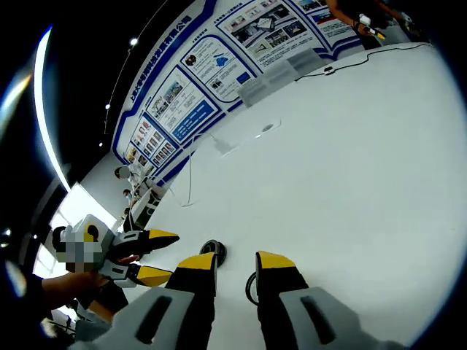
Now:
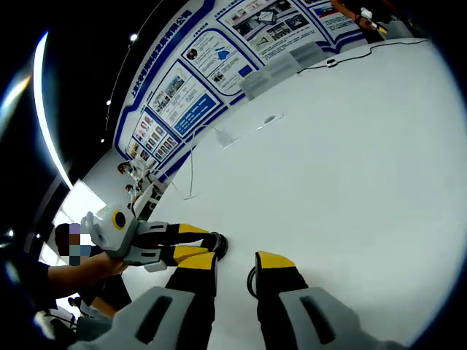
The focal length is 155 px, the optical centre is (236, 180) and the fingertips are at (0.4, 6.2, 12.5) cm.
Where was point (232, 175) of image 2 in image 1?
[231, 183]
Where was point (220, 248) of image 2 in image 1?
[219, 255]
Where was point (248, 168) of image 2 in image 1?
[247, 176]
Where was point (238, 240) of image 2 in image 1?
[237, 246]
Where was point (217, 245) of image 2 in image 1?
[217, 251]
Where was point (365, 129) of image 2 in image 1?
[361, 137]
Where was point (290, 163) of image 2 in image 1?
[288, 171]
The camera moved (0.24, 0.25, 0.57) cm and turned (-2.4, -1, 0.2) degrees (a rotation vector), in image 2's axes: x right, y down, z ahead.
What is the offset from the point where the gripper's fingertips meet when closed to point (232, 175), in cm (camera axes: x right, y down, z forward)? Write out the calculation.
Match in image 1: (231, 183)
Lens distortion: small
Without the rotation = (231, 183) rotated by (2.4, 1, -0.2) degrees = (234, 177)
Disparity in x = 234 - 232 = 2 px, too small to triangulate
Depth ~ 35.2 cm
Right of the camera ~ -1.0 cm
Down from the camera ~ -1.3 cm
From the fingertips = (right, down, depth) - fingertips = (-1.0, -1.3, 35.2) - (0.4, 6.2, 12.5) = (-1.4, -7.5, 22.7) cm
Between the fingers? no
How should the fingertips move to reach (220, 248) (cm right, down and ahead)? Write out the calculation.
Match in image 1: (219, 255)
Lens distortion: small
Without the rotation = (219, 255) rotated by (2.4, 1, -0.2) degrees = (222, 247)
Disparity in x = 222 - 220 = 2 px, too small to triangulate
Depth ~ 19.3 cm
Right of the camera ~ -2.2 cm
Down from the camera ~ 9.1 cm
From the fingertips = (right, down, depth) - fingertips = (-2.2, 9.1, 19.3) - (0.4, 6.2, 12.5) = (-2.6, 2.9, 6.8) cm
Between the fingers? no
